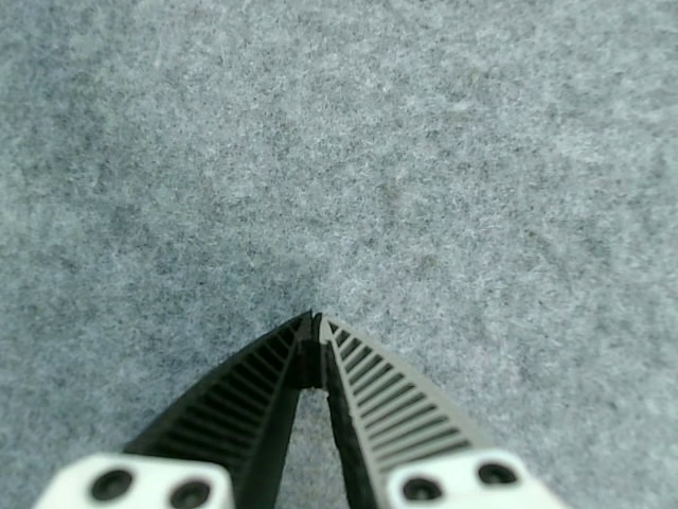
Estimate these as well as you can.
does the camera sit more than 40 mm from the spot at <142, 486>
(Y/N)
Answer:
Y
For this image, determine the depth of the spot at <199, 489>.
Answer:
73 mm
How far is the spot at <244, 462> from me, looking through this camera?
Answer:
84 mm
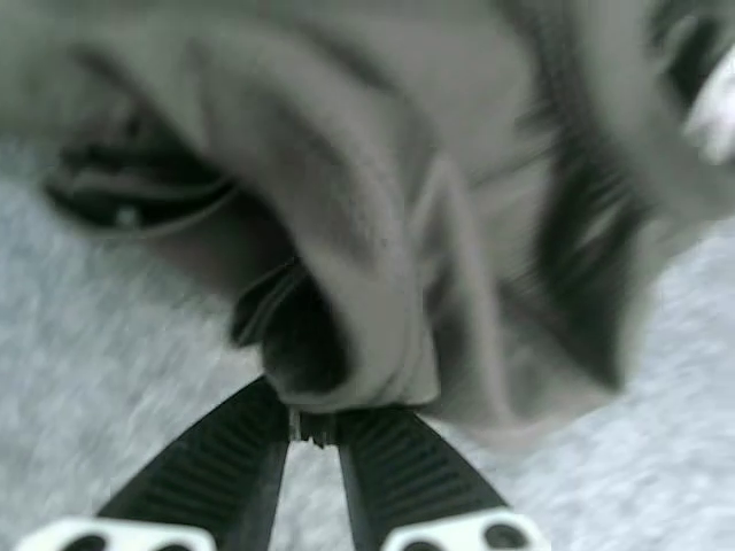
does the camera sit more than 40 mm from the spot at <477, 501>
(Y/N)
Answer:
Y
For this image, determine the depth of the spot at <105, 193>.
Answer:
130 mm
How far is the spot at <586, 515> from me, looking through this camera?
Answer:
154 mm
